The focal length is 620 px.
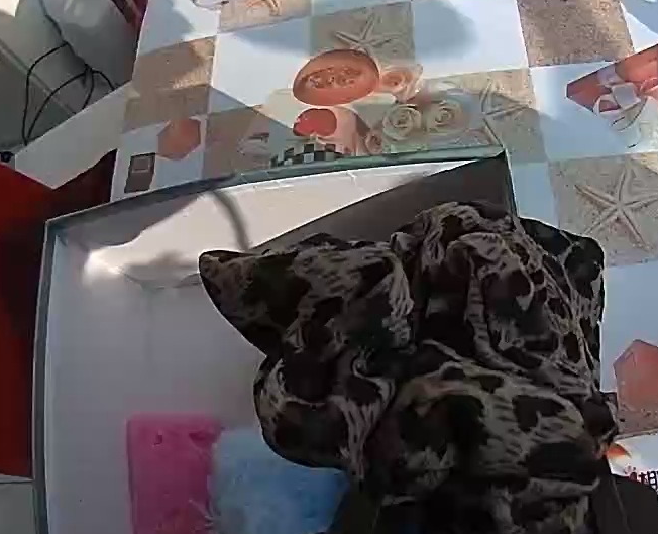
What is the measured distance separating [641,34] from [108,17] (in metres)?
0.897

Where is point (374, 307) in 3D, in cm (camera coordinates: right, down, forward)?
(0.6, 0.5, 8.3)

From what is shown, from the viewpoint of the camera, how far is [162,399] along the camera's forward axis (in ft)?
1.085

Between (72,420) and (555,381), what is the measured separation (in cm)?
23.7

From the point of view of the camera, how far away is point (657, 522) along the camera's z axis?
2.97 inches

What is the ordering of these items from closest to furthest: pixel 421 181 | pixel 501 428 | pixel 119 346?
pixel 501 428 < pixel 421 181 < pixel 119 346

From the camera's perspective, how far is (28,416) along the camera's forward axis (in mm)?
628

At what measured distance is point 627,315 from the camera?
28.3 cm

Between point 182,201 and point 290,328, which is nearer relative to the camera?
point 290,328

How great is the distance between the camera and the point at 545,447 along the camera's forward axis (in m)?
0.074

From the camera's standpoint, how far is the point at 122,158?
0.391 metres

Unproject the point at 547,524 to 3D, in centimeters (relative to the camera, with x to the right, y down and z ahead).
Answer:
(2.7, 3.5, 7.4)

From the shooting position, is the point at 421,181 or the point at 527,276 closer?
the point at 527,276

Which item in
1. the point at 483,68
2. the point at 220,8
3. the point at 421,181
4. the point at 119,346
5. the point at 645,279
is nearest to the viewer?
the point at 421,181

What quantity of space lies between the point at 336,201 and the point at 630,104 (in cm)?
18.5

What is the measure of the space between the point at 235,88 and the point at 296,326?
0.327m

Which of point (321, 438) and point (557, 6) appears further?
point (557, 6)

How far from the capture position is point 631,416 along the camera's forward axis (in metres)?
0.269

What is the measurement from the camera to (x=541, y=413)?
2.98 inches

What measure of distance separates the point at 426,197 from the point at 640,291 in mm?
125

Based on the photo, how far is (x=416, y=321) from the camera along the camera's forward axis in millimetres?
90

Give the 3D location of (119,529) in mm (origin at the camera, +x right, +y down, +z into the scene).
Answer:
(-110, 125, 276)

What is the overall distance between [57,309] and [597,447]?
0.248 meters
